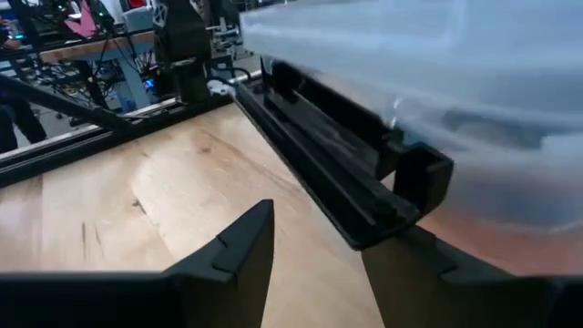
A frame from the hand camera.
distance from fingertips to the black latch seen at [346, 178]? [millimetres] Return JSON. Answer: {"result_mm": 27}
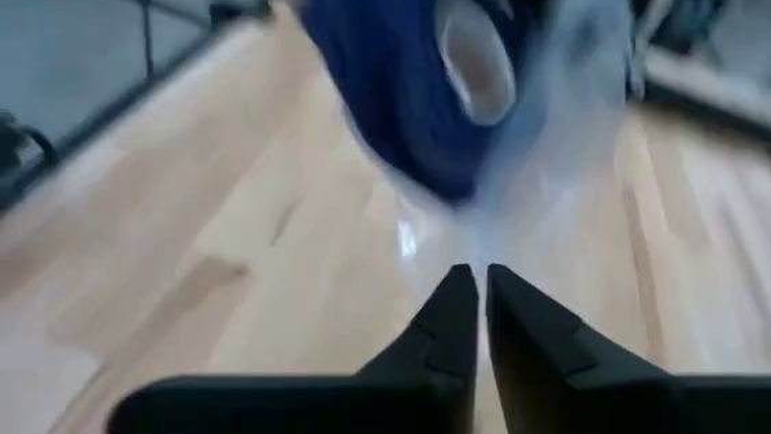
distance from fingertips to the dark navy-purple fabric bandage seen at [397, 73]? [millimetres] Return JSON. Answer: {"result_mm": 54}
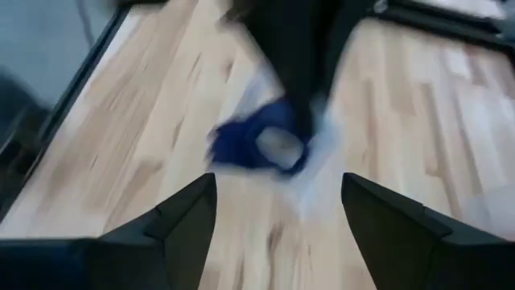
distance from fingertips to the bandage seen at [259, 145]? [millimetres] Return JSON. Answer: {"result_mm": 49}
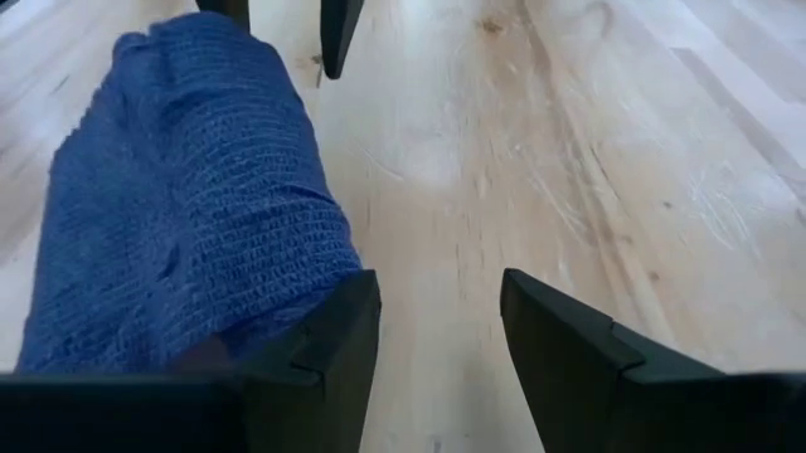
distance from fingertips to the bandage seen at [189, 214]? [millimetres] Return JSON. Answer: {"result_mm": 66}
